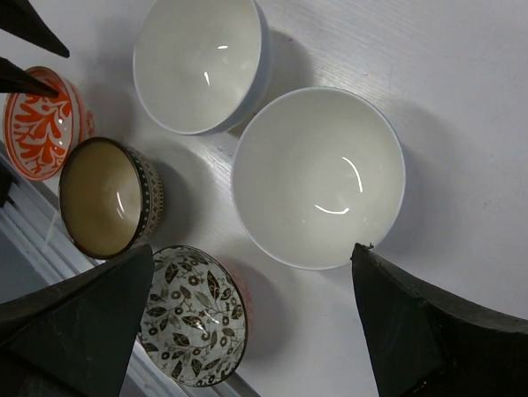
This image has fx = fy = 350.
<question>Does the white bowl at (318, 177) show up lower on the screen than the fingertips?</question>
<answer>no</answer>
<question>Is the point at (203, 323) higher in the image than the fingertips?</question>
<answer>no</answer>
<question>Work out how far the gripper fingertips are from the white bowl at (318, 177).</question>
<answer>14.0 centimeters</answer>
